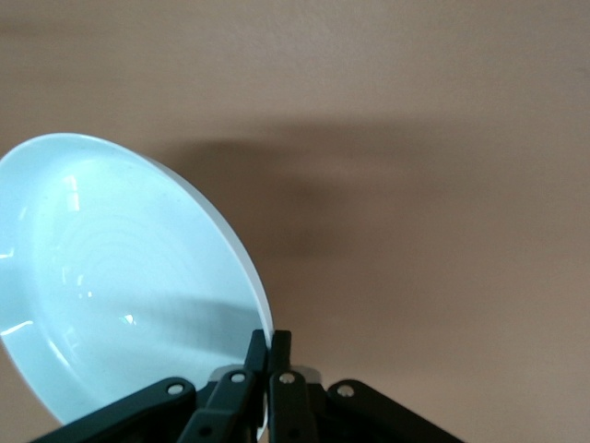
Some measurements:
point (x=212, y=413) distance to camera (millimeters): 94
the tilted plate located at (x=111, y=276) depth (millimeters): 192
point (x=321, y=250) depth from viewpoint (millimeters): 345
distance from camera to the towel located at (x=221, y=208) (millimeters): No towel in this image.
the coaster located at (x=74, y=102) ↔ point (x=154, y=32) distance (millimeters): Not in view.
